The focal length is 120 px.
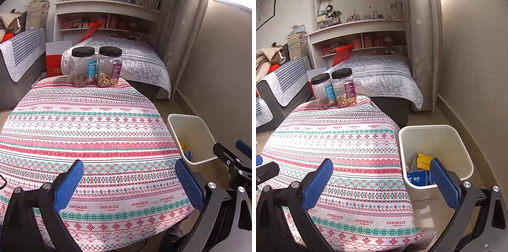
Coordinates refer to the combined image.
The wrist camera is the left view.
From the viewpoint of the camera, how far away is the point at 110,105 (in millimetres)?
422

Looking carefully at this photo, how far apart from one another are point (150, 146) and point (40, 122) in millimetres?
358

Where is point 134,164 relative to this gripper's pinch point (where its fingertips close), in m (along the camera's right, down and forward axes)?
(0.020, 0.063, 0.170)

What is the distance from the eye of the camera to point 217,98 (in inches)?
23.79

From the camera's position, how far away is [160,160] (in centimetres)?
31.8

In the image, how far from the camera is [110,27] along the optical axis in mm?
926

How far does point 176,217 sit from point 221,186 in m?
0.63

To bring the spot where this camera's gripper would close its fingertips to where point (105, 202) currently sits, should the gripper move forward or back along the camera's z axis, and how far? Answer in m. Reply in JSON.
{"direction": "forward", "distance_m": 0.093}

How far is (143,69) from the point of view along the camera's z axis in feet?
1.77

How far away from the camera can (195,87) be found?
787 millimetres

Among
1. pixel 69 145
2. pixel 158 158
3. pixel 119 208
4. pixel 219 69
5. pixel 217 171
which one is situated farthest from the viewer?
pixel 217 171

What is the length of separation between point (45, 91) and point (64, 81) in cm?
9.8

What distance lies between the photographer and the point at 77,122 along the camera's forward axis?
0.35 m

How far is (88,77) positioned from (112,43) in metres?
0.36

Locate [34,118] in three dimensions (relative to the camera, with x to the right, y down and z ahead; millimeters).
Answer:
(-311, -27, 319)

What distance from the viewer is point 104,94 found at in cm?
43.8

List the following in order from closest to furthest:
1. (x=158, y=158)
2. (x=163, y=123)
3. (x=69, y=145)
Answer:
1. (x=69, y=145)
2. (x=158, y=158)
3. (x=163, y=123)

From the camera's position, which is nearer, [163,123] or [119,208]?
[119,208]

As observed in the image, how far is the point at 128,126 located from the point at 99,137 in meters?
0.10

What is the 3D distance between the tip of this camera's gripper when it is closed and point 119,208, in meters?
0.17

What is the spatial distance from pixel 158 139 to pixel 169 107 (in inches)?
25.63

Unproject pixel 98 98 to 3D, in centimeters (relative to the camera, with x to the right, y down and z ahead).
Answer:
(-10.4, -10.2, 42.7)

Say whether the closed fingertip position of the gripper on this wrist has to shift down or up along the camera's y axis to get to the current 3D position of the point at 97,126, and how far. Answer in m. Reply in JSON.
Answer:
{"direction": "up", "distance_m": 0.034}

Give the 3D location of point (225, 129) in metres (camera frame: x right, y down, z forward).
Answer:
(0.635, 0.022, 0.566)

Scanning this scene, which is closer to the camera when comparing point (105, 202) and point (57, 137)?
point (105, 202)

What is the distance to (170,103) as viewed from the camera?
0.98 m

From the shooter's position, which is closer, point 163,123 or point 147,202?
point 147,202
